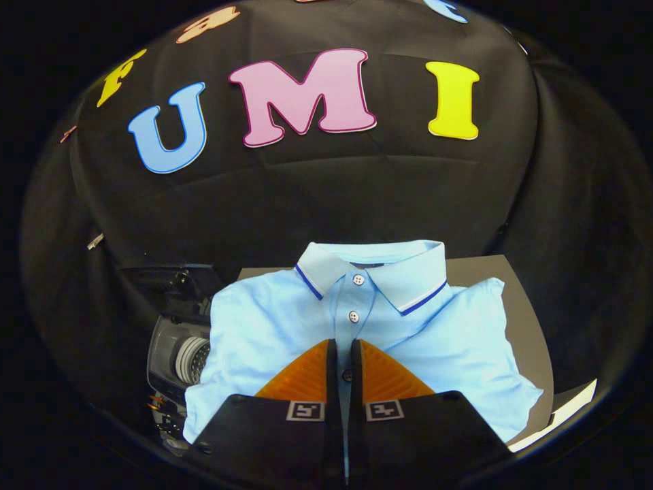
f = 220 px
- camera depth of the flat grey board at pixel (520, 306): 18.6 centimeters
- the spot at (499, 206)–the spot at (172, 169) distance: 109.9 centimeters
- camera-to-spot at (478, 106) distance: 37.2 centimeters
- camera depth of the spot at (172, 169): 55.6 centimeters
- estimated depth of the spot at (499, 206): 58.6 centimeters
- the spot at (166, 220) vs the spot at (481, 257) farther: the spot at (166, 220)
